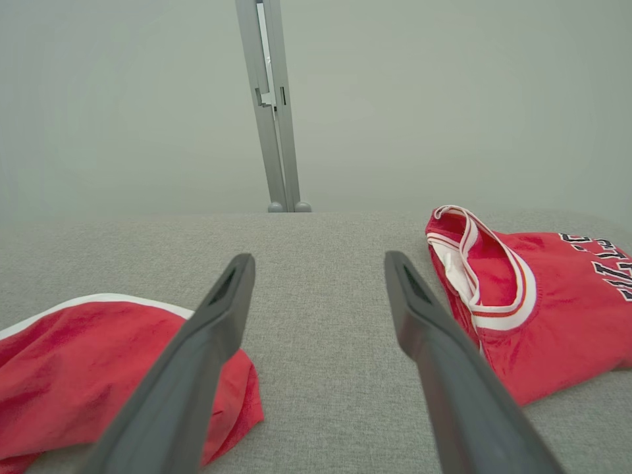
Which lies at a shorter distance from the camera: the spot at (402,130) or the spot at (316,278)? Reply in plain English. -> The spot at (316,278), it seems.
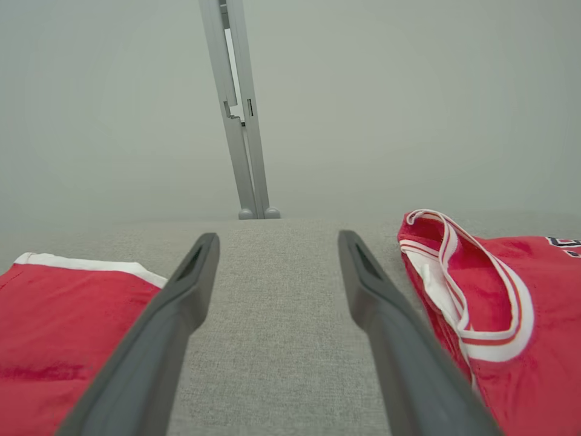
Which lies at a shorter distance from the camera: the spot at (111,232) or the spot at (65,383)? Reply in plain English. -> The spot at (65,383), it seems.
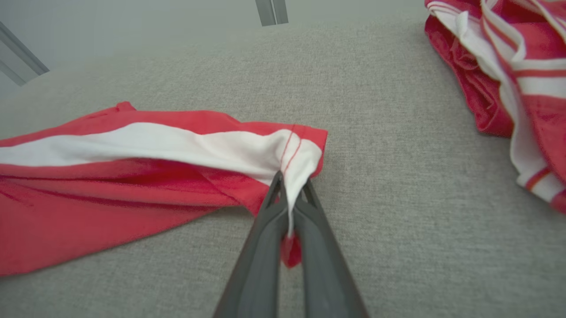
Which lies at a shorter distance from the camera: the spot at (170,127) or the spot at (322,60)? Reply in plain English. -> The spot at (170,127), it seems.
